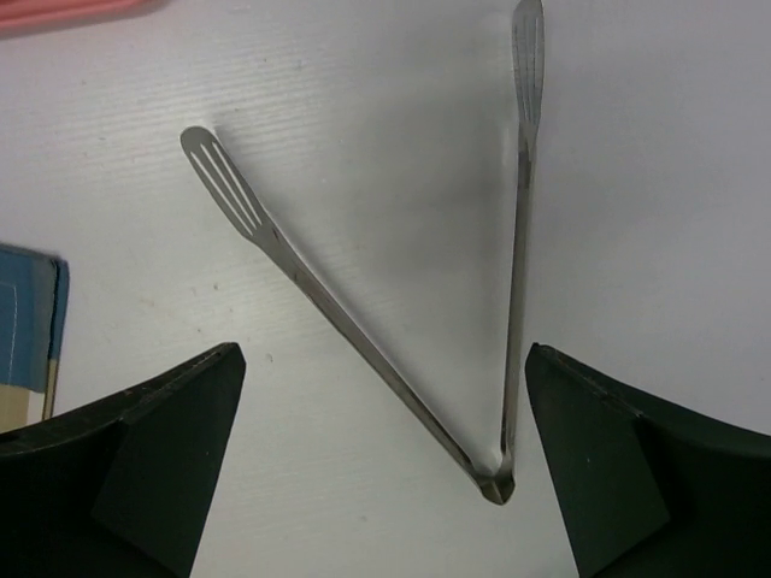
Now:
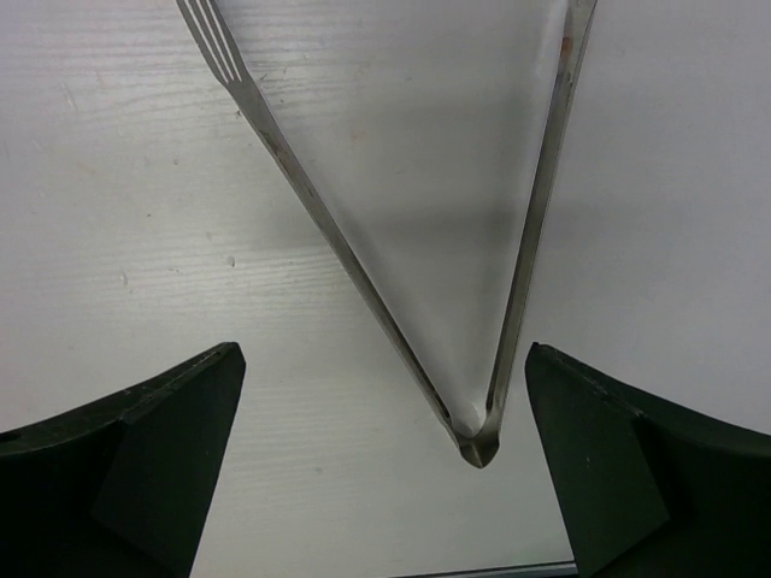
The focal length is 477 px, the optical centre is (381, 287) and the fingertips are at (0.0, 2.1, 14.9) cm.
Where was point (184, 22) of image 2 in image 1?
[208, 192]
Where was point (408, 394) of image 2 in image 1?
[432, 447]
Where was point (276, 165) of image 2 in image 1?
[297, 284]
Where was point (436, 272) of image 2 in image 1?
[441, 347]
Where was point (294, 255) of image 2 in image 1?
[318, 348]
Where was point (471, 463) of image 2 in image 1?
[492, 500]
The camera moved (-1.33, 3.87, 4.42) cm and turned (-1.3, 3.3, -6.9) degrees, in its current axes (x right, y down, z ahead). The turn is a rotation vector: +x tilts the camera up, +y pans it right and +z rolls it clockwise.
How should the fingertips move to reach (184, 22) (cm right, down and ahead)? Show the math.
Match in image 1: (208, 192)
Lens distortion: small
With the camera's turn undone = (208, 192) rotated by (1.3, -3.3, 6.9) degrees = (189, 156)
Disparity in y = 156 − 22 = 134 px
Pixels from centre = 156 − 287 = -131 px
Depth = (focal length × move down − pixels from centre × move ahead) / disparity = (477 × 3.87 − (-131) × 4.42) / 134 = (1845.99 − (-579.02)) / 134 = 2425.01 / 134 = 18.1 cm
Right of the camera ≈ -7.6 cm
Down from the camera ≈ -10.2 cm
From the fingertips = (right, down, depth) − fingertips = (-7.6, -10.2, 18.1) − (0.0, 2.1, 14.9) = (-7.6, -12.3, 3.2) cm
Between the fingers? no
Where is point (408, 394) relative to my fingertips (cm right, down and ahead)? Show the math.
Match in image 1: (432, 447)
Lens distortion: small
With the camera's turn undone = (432, 447) rotated by (1.3, -3.3, 6.9) degrees = (385, 438)
Disparity in y = 438 − 394 = 44 px
Pixels from centre = 438 − 287 = 151 px
Depth = (focal length × move down − pixels from centre × move ahead) / disparity = (477 × 3.87 − 151 × 4.42) / 44 = (1845.99 − 667.42) / 44 = 1178.57 / 44 = 26.8 cm
Right of the camera = (x − centre x) × depth / focal length = (408 − 381) × 26.8 / 477 = 1.5 cm
Down from the camera = (y − centre y) × depth / focal length = (394 − 287) × 26.8 / 477 = 6.0 cm
From the fingertips = (right, down, depth) − fingertips = (1.5, 6.0, 26.8) − (0.0, 2.1, 14.9) = (1.5, 3.9, 11.9) cm
Between the fingers? no
